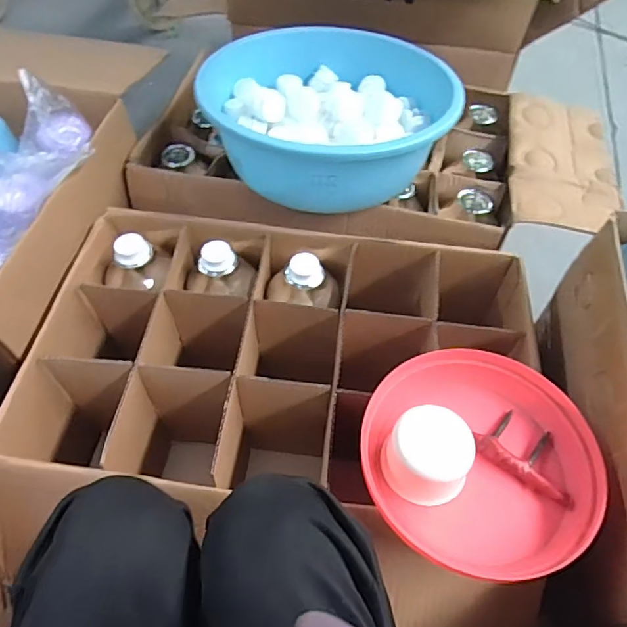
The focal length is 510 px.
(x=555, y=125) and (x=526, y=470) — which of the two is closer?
(x=526, y=470)

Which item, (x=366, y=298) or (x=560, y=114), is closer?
(x=366, y=298)

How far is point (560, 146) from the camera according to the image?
84.5 cm

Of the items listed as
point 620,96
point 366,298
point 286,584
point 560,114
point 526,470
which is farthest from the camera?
point 620,96

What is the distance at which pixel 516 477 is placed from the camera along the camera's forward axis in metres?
0.516

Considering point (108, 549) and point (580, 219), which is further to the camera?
point (580, 219)

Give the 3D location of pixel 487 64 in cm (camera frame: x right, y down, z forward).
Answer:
(33.8, -48.4, 98.8)

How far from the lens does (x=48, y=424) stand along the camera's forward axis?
643 mm

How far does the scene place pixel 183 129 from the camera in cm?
87.1

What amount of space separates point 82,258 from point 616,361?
653 millimetres

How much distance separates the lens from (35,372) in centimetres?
60.0

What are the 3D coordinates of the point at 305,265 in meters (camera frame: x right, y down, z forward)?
(-0.010, -0.064, 0.686)

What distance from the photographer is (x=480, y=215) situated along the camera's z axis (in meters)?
0.769

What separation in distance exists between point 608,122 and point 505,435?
1.056 meters

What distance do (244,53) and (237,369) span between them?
20.67 inches

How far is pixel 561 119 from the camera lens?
0.874 meters

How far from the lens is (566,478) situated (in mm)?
523

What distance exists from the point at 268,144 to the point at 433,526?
19.78 inches

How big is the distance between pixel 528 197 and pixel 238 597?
2.196 ft

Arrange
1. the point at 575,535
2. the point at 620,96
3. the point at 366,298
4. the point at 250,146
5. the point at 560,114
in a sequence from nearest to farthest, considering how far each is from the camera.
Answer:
the point at 575,535 → the point at 250,146 → the point at 366,298 → the point at 560,114 → the point at 620,96

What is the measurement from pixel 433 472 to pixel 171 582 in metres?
0.255

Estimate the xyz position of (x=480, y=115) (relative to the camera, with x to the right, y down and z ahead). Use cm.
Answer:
(29.2, -34.7, 88.9)

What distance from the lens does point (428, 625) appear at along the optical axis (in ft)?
1.719
